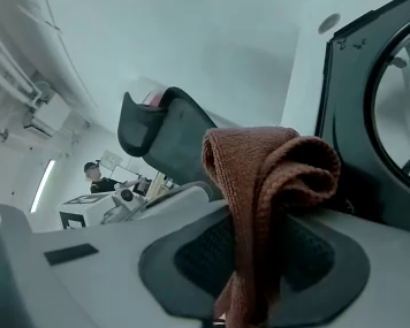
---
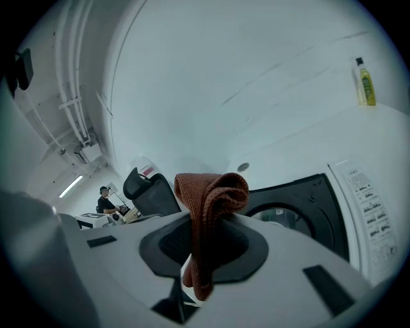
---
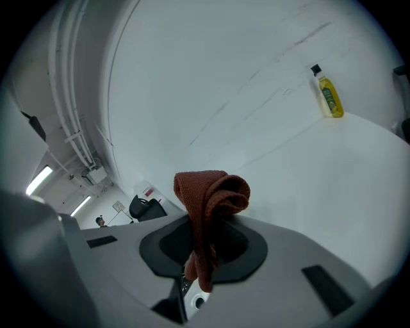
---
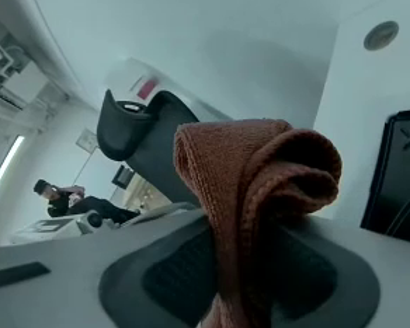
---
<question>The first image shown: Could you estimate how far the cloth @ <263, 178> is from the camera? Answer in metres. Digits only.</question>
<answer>0.090</answer>
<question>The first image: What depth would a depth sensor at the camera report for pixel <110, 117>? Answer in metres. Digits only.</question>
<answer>2.932</answer>
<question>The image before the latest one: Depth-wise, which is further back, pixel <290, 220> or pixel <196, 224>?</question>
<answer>pixel <290, 220></answer>
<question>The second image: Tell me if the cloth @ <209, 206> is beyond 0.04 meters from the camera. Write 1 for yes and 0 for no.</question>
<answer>1</answer>
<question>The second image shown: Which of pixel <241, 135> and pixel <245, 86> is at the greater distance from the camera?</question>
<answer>pixel <241, 135></answer>
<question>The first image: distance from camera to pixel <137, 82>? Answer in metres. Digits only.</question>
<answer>1.208</answer>
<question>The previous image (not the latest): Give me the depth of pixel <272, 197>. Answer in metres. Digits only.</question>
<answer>0.312</answer>
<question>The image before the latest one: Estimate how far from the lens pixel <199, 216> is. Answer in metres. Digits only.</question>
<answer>0.084</answer>
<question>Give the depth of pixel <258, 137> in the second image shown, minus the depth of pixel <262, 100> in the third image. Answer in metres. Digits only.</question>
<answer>0.244</answer>
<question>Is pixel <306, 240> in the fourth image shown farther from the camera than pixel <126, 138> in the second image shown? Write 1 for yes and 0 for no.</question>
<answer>0</answer>
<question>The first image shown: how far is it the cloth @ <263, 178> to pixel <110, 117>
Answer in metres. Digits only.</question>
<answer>3.389</answer>
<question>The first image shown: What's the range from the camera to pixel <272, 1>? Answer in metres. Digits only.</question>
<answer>0.338</answer>
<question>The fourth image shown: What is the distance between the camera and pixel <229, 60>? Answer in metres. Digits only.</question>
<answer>0.712</answer>
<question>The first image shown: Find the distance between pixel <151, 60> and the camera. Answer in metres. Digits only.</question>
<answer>0.919</answer>
